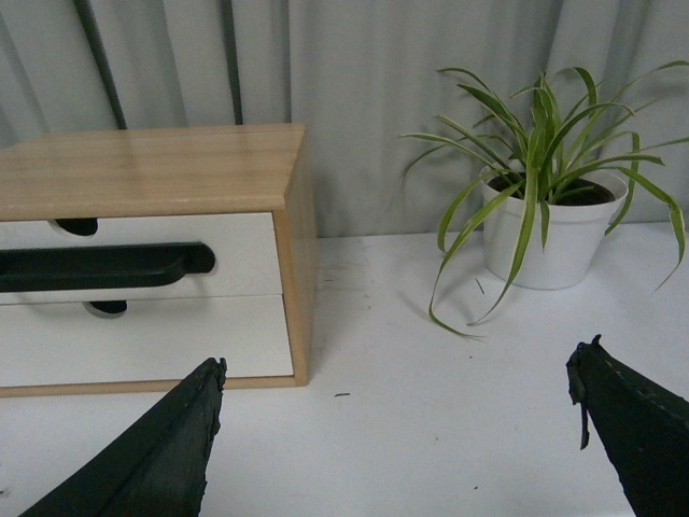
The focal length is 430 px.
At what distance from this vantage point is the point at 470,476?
353 millimetres

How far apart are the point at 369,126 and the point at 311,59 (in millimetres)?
122

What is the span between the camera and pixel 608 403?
88mm

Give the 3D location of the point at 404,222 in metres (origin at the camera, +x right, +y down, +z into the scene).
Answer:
(0.099, -0.069, 0.721)

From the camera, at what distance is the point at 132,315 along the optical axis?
15.40 inches

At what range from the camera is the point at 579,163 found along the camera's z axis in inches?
22.25

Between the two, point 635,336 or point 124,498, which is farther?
point 635,336

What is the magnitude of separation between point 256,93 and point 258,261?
0.316m

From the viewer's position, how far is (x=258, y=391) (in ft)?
1.445

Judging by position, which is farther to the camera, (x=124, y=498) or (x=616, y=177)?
(x=616, y=177)

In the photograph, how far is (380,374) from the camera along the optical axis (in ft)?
1.499

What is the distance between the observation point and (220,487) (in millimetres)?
353

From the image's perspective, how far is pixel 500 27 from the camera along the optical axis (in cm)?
55.7

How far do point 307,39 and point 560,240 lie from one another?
40.7 cm

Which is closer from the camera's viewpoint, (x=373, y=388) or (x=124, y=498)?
(x=124, y=498)

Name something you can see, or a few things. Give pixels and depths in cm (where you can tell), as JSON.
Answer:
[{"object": "cabinet", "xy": [152, 167]}, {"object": "handle", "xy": [102, 267], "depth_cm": 34.5}]

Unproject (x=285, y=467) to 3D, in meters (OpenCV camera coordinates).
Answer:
(-0.051, 0.175, 0.366)

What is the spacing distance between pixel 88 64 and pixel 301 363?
18.69 inches
